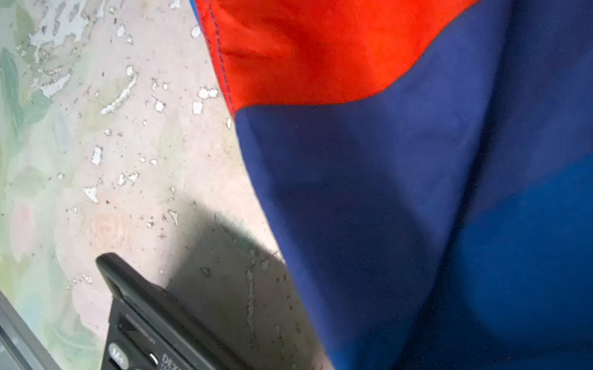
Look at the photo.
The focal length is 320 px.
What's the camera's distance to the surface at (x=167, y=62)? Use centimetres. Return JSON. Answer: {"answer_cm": 21.8}
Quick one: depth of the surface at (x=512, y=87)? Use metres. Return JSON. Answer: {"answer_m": 0.096}
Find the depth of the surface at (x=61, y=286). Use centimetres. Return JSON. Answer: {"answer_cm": 27.8}
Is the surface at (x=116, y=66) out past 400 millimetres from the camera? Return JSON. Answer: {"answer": false}
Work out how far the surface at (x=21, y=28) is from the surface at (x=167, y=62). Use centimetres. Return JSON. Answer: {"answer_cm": 16.1}
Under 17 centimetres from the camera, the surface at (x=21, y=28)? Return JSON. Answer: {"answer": false}
